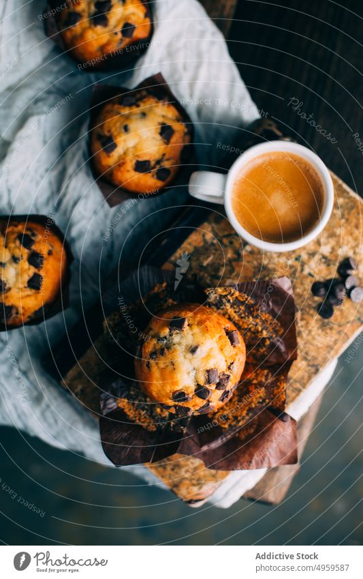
- Do you know how wide the white ceramic coffee cup at (225, 183) is?
A: 3.3 cm
B: 12.3 cm
C: 6.4 cm
- C
- I'd like to know the distance between the cup handle at (208, 186) and the white ceramic coffee cup at (225, 183). In cm, please.
- 1.1 cm
- How broad is the baked muffin crust at (138, 142)?
A: 6.7 cm
B: 13.0 cm
C: 25.4 cm
- A
- Can you estimate how wide the coffee with crema at (278, 197) actually is?
A: 5.7 cm
B: 11.0 cm
- A
- how wide would u say the chocolate chip muffin at (191, 359) is
A: 6.5 cm
B: 3.7 cm
C: 11.3 cm
D: 19.7 cm
- A
